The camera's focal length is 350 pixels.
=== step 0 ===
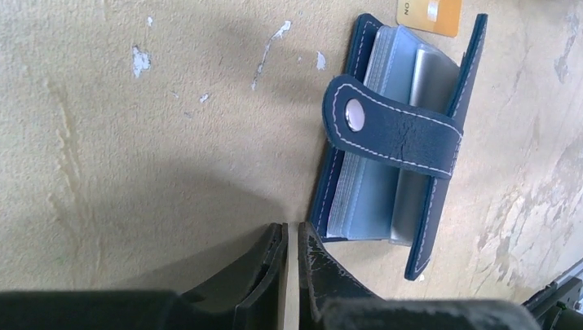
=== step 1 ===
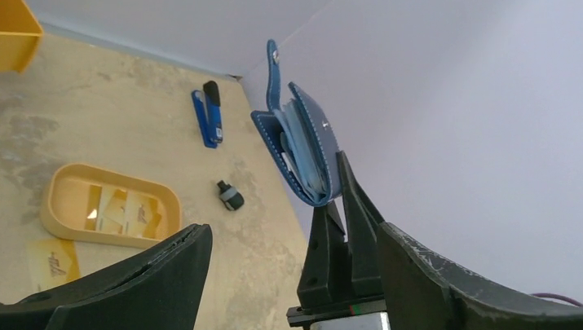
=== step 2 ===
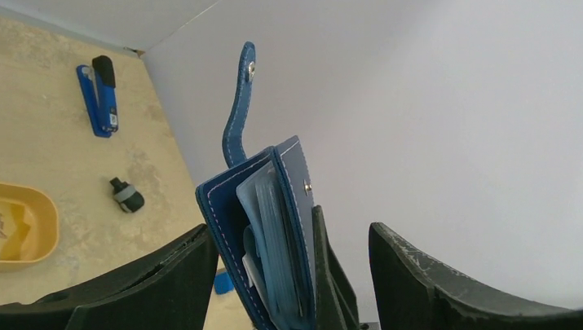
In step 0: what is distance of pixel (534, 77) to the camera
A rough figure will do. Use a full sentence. The camera is separated from pixel (534, 77) by 0.27 m.
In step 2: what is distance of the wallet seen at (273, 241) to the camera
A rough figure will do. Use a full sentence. By my estimate, the wallet seen at (273, 241) is 0.13 m from the camera.
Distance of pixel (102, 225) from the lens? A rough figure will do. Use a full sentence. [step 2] The depth at pixel (102, 225) is 0.59 m.
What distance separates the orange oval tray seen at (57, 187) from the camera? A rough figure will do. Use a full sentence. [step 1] Relative to the camera, the orange oval tray seen at (57, 187) sits at a depth of 0.50 m.
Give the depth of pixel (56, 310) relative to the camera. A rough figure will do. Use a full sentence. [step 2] The camera's distance to pixel (56, 310) comes out to 0.06 m.
